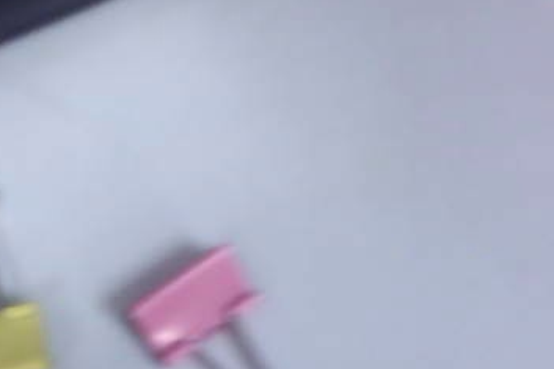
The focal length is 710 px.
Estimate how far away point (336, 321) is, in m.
0.15
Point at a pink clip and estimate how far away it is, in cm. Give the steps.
Pixel: (207, 295)
Edges: (144, 341), (240, 273)
Apparent size = √((240 − 144)² + (341 − 273)²) = 118 px
Physical size ≈ 2.6 cm
Distance from the camera = focal length × physical size ÷ apparent size = 710 × 2.6 ÷ 118 = 15.6 cm
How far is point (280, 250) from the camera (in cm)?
15.7
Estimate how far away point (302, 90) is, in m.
0.17
